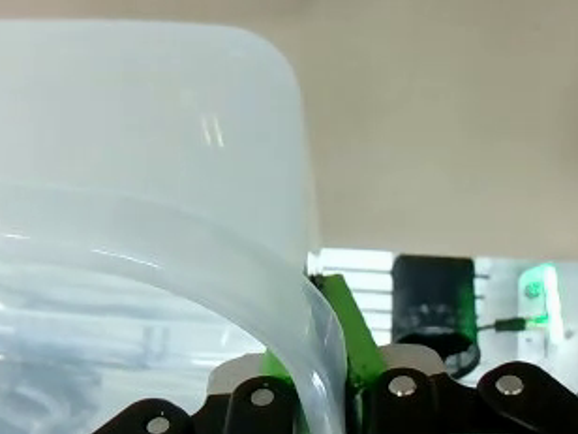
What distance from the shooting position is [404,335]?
0.594m

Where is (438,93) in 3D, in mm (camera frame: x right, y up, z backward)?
(76, 63, -338)

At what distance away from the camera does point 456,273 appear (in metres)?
0.600

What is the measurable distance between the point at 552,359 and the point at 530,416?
0.480 metres

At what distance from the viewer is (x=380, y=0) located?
308 millimetres

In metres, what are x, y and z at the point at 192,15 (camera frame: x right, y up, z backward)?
(-0.048, 0.099, -0.325)

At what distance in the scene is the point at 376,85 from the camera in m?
0.341

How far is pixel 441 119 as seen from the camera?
350mm

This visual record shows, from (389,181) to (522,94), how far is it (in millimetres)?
91

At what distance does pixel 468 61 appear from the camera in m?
0.324

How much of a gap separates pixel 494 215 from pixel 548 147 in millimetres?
57

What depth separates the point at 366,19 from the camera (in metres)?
0.316

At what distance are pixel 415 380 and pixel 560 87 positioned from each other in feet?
0.852

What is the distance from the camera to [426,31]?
31.5cm

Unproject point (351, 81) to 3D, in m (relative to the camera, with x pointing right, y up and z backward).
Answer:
(0.032, 0.069, -0.341)

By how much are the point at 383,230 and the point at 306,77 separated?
0.374ft

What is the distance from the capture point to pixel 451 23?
1.019 ft

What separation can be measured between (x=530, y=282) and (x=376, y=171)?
0.943 feet
